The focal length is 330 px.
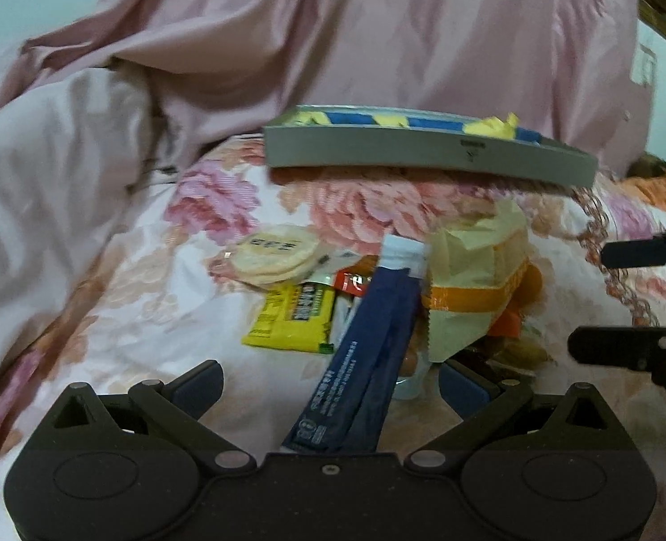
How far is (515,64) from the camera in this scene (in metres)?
0.494

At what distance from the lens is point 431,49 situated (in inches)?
18.86

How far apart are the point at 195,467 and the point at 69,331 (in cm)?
22.6

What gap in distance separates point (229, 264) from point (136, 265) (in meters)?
0.114

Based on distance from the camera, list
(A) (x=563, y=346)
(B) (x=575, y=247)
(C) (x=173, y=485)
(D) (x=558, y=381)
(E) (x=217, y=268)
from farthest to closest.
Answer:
(B) (x=575, y=247), (E) (x=217, y=268), (A) (x=563, y=346), (D) (x=558, y=381), (C) (x=173, y=485)

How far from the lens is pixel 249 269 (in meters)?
0.240

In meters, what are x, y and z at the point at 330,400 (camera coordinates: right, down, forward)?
(-0.001, 0.066, 0.161)

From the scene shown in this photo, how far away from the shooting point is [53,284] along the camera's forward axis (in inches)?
7.09

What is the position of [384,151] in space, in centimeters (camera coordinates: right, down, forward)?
(4.3, -10.0, 26.7)

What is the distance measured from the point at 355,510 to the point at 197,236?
0.275 m

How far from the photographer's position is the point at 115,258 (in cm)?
26.7

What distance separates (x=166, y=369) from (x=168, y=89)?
0.338m

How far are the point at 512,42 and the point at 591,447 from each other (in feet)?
2.274

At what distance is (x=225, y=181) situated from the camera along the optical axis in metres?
0.311

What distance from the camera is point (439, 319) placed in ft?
0.595

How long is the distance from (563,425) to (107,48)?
0.432 meters

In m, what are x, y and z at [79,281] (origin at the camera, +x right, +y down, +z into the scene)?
(-0.202, 0.006, 0.211)

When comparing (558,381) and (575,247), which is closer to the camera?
(558,381)

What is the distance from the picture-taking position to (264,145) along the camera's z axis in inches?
10.48

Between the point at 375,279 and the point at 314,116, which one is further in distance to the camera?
the point at 314,116

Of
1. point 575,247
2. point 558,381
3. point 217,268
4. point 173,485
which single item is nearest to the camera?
point 173,485

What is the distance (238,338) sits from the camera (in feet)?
0.694

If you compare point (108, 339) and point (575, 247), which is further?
point (575, 247)
